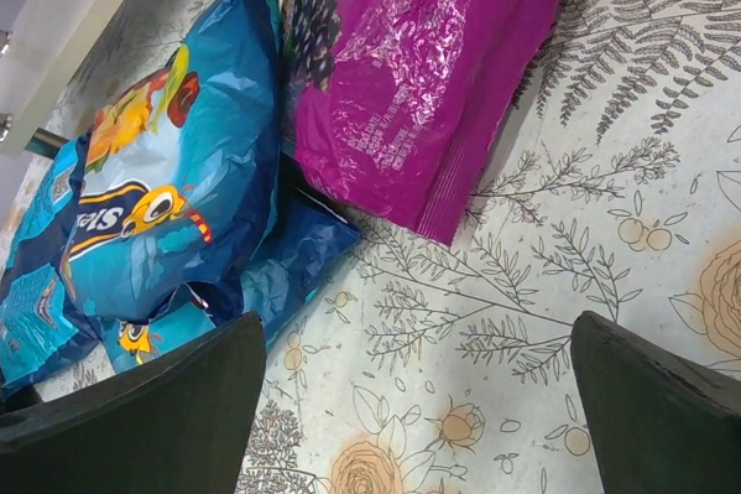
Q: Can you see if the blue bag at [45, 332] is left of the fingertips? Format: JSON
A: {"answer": true}
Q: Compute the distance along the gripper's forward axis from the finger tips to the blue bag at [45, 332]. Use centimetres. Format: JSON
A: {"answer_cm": 12.5}
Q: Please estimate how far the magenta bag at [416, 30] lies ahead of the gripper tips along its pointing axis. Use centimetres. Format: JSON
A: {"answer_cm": 10.8}
